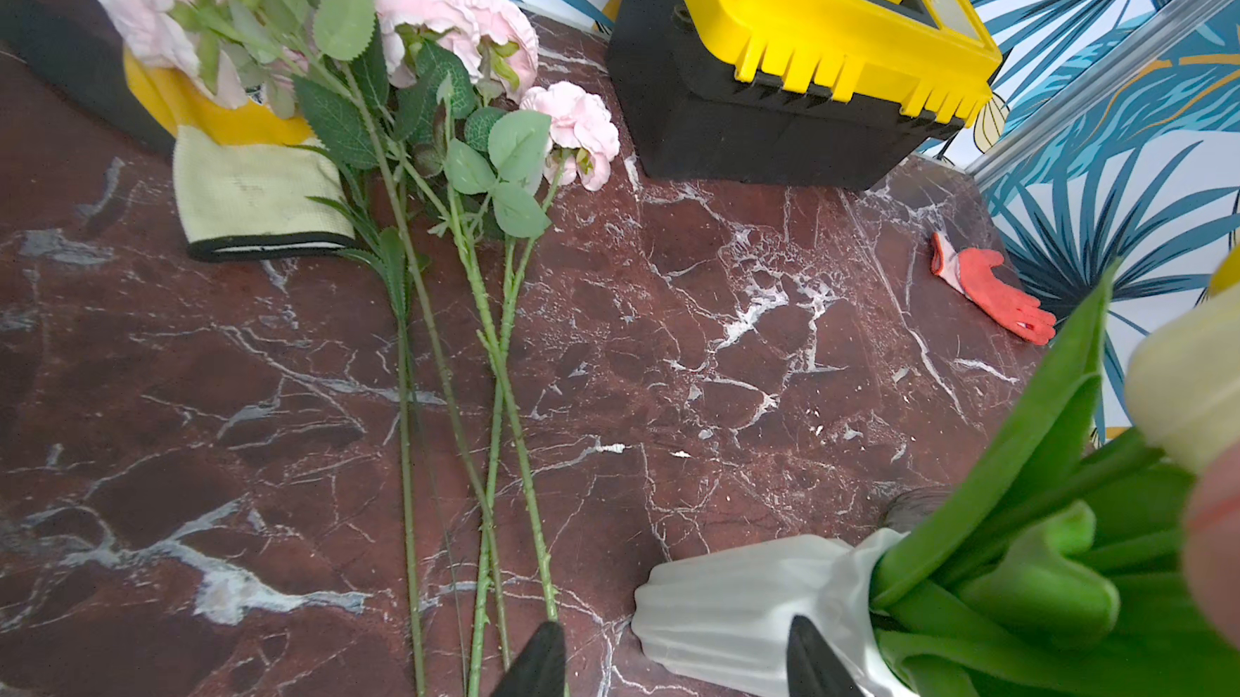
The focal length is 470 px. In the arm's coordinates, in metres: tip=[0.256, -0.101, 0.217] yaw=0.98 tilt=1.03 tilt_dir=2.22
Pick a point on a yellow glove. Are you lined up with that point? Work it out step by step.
Yellow glove: at (241, 190)
Where the gripper would land, going straight down: (493, 633)
Error right in the image ≈ -0.173 m
Error up in the image ≈ 0.207 m
Image right, in the arm's axes = (cos(yaw), sin(yaw)) = (cos(0.98), sin(0.98)) = (0.557, 0.830)
Image up, in the arm's axes = (-sin(yaw), cos(yaw)) = (-0.830, 0.557)
Move = error right × image right + error up × image up = -0.173 × (0.557, 0.830) + 0.207 × (-0.830, 0.557) = (-0.268, -0.028) m
New position = tip + move = (0.256, -0.101) + (-0.268, -0.028) = (-0.012, -0.129) m
Distance to move = √((-0.268)² + (-0.028)²) = 0.269 m
Lined up (within 0.02 m)? 0.269 ≥ 0.02, so no
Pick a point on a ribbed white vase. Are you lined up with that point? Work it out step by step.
Ribbed white vase: at (731, 629)
Where the gripper would land, going straight down: (493, 633)
Error right in the image ≈ 0.082 m
Error up in the image ≈ 0.001 m
Image right, in the arm's axes = (cos(yaw), sin(yaw)) = (cos(0.98), sin(0.98)) = (0.557, 0.830)
Image up, in the arm's axes = (-sin(yaw), cos(yaw)) = (-0.830, 0.557)
Move = error right × image right + error up × image up = 0.082 × (0.557, 0.830) + 0.001 × (-0.830, 0.557) = (0.045, 0.069) m
New position = tip + move = (0.256, -0.101) + (0.045, 0.069) = (0.301, -0.032) m
Distance to move = √(0.045² + 0.069²) = 0.082 m
Lined up (within 0.02 m)? 0.082 ≥ 0.02, so no
